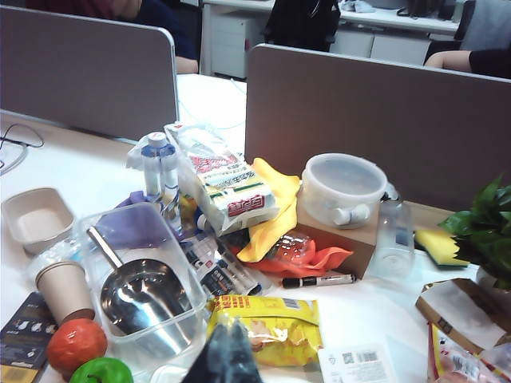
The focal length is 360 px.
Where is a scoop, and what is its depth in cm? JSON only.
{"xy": [142, 293], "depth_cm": 60.4}
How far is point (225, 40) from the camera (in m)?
4.037
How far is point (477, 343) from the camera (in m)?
0.539
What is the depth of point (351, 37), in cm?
356.5
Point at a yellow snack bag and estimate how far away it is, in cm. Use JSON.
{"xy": [283, 325], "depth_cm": 55.3}
